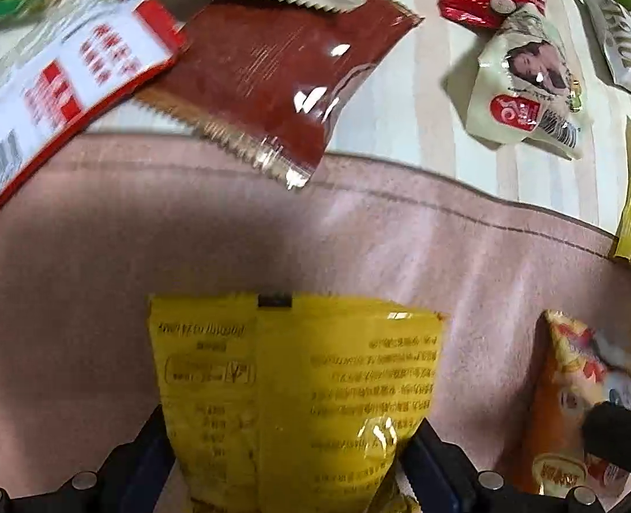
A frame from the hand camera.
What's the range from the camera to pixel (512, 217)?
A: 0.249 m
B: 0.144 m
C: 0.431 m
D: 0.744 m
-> B
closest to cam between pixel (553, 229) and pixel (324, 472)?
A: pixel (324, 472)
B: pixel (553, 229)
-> A
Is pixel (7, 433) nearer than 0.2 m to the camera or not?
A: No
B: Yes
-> B
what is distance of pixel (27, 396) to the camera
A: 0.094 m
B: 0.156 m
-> A
